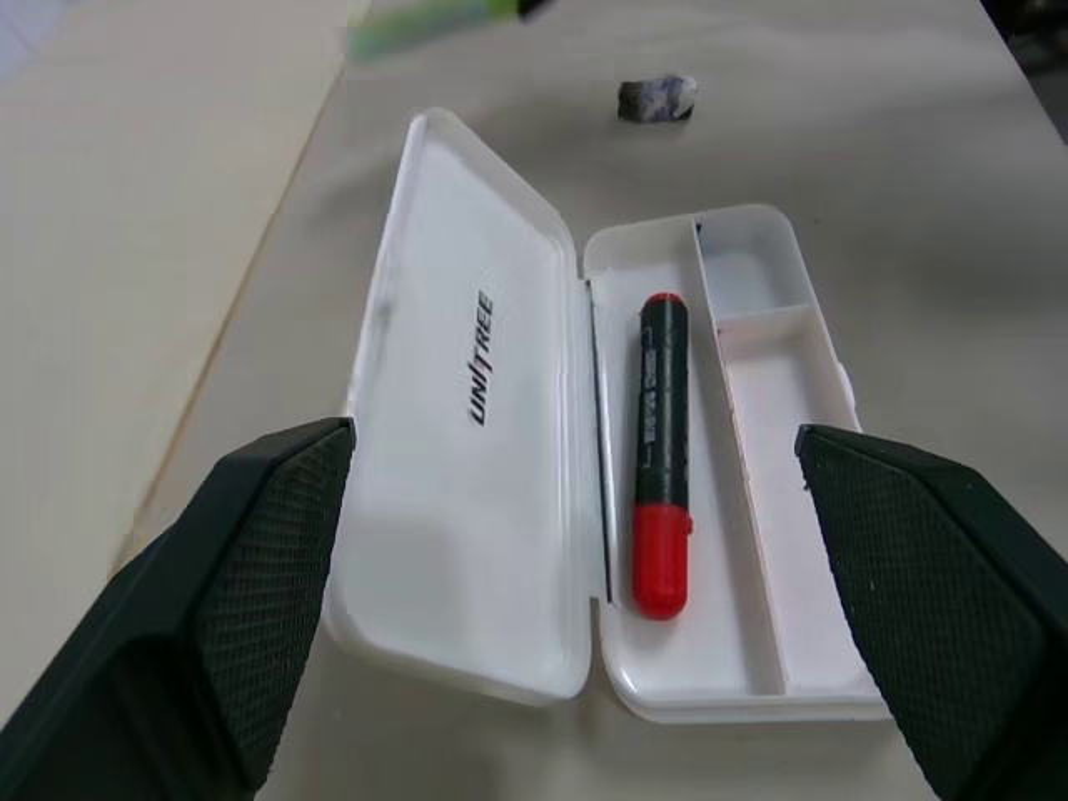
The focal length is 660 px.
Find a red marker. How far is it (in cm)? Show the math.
Location: (661, 526)
Edge pixels: (638, 457), (686, 457)
Apparent size = 686 − 638 = 48 px
Real size ≈ 1.5 cm
Distance = focal length × real size ÷ apparent size = 660 × 1.5 ÷ 48 = 20.6 cm
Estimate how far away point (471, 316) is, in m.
0.20
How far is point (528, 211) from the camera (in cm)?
25.9
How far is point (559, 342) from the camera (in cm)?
24.4
